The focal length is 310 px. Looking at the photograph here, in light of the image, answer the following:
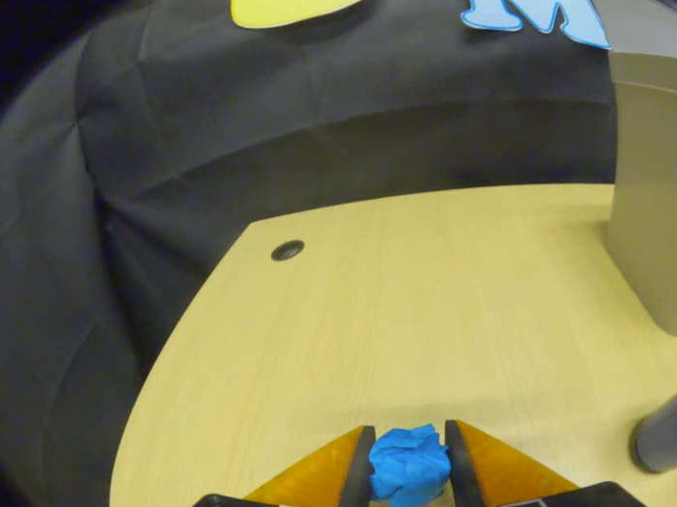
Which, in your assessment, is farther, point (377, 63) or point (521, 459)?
point (377, 63)

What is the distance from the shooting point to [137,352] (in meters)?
0.736

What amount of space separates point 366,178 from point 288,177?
0.162 meters

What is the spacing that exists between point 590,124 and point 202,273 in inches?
39.61

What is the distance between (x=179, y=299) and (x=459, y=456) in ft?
3.405

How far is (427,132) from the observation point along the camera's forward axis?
506 millimetres

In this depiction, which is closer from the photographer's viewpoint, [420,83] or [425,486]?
[425,486]

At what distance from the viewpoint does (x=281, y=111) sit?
543mm

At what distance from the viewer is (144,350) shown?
0.772 m

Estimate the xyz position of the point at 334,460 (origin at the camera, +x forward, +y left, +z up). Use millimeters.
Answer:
(91, 6, -86)

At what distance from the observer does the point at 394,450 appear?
0.096 meters

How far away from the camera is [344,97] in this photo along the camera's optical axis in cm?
50.4

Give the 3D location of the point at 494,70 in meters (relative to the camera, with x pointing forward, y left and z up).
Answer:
(0.397, -0.241, 0.379)

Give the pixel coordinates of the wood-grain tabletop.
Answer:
[404, 326]

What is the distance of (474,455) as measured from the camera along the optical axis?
0.080m

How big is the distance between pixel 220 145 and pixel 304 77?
240 mm

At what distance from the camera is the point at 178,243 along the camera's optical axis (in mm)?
791

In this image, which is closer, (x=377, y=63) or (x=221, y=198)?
(x=377, y=63)
